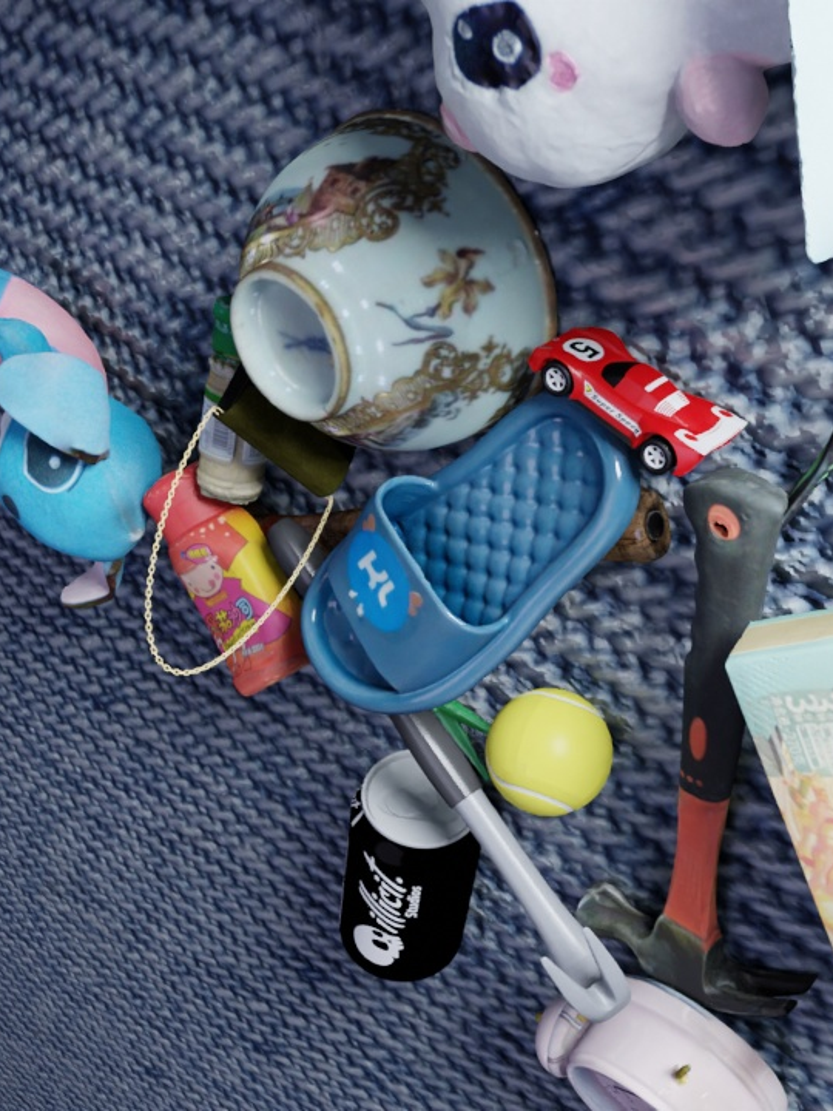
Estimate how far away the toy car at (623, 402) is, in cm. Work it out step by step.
Endpoints: (541, 344), (709, 455)
Physical size ≈ 8.4 cm
Size in the image = √((709 - 541)² + (455 - 344)²) = 201 px
Focal length ≈ 1420 px
Distance = focal length × physical size / size in the image = 1420 × 8.4 / 201 = 59.3 cm
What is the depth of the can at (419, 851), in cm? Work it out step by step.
Endpoints: (407, 751), (387, 979)
Physical size ≈ 14.0 cm
Size in the image = √((407 - 387)² + (979 - 751)²) = 229 px
Distance = focal length × physical size / size in the image = 1420 × 14.0 / 229 = 86.8 cm
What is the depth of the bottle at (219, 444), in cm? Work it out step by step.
Endpoints: (228, 297), (210, 497)
Physical size ≈ 10.9 cm
Size in the image = √((228 - 210)² + (497 - 297)²) = 201 px
Distance = focal length × physical size / size in the image = 1420 × 10.9 / 201 = 77.0 cm
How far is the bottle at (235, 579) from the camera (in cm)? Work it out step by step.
Endpoints: (168, 472), (281, 680)
Physical size ≈ 13.6 cm
Size in the image = √((281 - 168)² + (680 - 472)²) = 237 px
Distance = focal length × physical size / size in the image = 1420 × 13.6 / 237 = 81.5 cm
